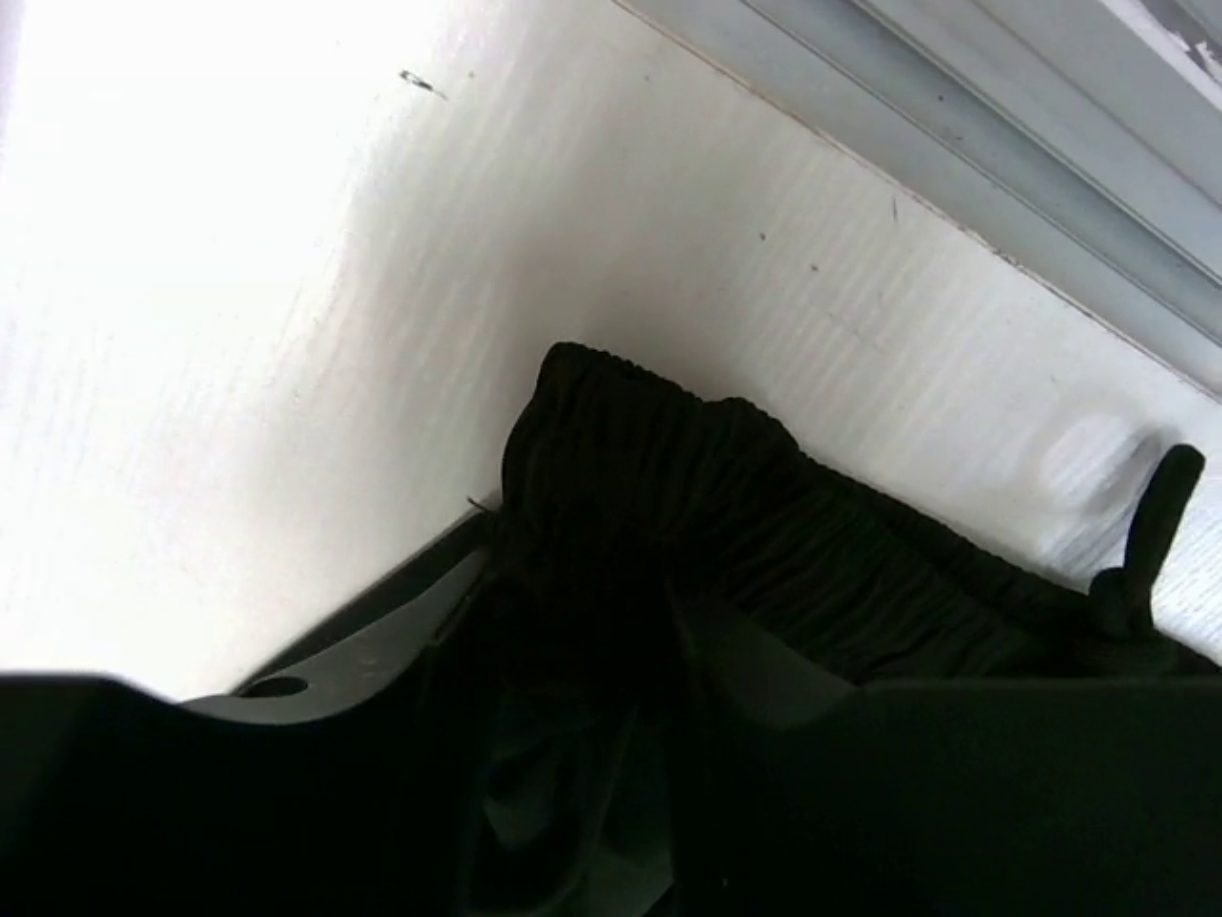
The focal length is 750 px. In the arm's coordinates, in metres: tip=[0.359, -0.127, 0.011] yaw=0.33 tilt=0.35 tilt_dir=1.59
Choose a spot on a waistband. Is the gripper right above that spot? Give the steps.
Waistband: at (764, 497)
Going straight down, the gripper lands at: (580, 553)
Gap right in the picture ≈ 0.034 m
Gap up in the picture ≈ 0.016 m
Picture right, in the arm's axes = (cos(yaw), sin(yaw)) = (cos(0.33), sin(0.33)) = (0.946, 0.324)
Picture up, in the arm's axes = (-sin(yaw), cos(yaw)) = (-0.324, 0.946)
Move = gap right * picture right + gap up * picture up = 0.034 * (0.946, 0.324) + 0.016 * (-0.324, 0.946) = (0.027, 0.026) m
Goal = tip + move = (0.359, -0.127) + (0.027, 0.026) = (0.386, -0.101) m
Distance to move = sqrt(0.027^2 + 0.026^2) = 0.037 m
Lined up (within 0.02 m)? 0.037 >= 0.02, so no
